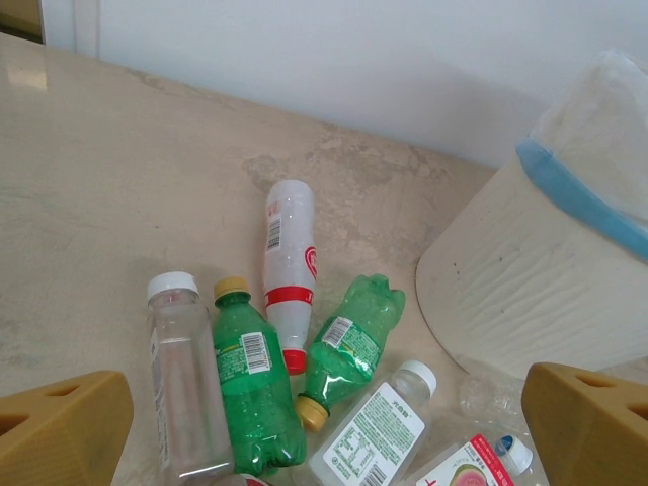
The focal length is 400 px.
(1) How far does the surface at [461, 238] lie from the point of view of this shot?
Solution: Its depth is about 43.6 cm.
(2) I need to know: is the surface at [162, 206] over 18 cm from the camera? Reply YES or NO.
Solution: YES
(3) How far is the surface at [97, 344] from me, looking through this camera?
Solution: That's 31.7 cm.
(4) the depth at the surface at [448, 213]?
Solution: That's 64.3 cm.
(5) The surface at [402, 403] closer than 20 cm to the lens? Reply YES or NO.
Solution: NO
